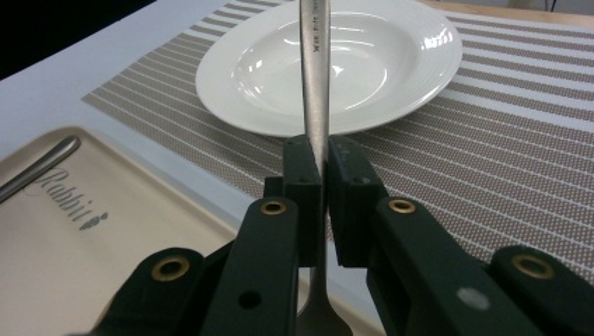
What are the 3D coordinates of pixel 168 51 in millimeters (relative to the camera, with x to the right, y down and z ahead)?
(-157, -143, 372)

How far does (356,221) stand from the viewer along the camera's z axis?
0.075 metres

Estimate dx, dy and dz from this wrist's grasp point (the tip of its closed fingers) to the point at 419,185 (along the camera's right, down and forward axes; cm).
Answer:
(6.9, 0.5, 7.9)

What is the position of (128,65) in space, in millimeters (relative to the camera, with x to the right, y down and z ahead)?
(-203, -124, 365)

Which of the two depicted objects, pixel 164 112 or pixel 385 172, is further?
pixel 164 112

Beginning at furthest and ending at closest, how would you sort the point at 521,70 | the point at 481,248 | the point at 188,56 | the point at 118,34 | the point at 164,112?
1. the point at 118,34
2. the point at 188,56
3. the point at 164,112
4. the point at 521,70
5. the point at 481,248

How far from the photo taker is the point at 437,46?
23.2 centimetres

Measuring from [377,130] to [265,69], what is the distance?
5.02 inches

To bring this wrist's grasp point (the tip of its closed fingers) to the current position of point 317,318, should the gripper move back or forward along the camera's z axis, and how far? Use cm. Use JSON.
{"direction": "back", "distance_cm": 2.0}

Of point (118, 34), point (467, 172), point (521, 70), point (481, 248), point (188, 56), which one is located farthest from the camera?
point (118, 34)

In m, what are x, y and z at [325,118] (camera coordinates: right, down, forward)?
(0.010, -0.018, 0.110)

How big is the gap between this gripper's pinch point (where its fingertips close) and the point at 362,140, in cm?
12.1

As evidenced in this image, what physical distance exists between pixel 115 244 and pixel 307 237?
0.171 m

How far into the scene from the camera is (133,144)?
0.264m

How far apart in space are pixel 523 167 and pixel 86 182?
0.310 m

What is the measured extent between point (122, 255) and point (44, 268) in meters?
0.053

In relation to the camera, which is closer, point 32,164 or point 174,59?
point 32,164

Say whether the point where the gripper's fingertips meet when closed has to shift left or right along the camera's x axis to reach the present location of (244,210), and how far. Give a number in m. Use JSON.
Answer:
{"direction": "left", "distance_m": 0.043}

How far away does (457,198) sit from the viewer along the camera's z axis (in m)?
0.182

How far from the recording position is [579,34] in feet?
0.878

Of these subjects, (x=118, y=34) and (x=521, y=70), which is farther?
(x=118, y=34)

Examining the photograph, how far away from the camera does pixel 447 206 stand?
179mm

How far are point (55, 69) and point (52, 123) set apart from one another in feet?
0.441

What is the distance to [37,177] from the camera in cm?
25.0

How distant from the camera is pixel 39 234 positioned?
0.211 meters

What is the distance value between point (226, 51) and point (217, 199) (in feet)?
0.487

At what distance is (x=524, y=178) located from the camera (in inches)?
7.19
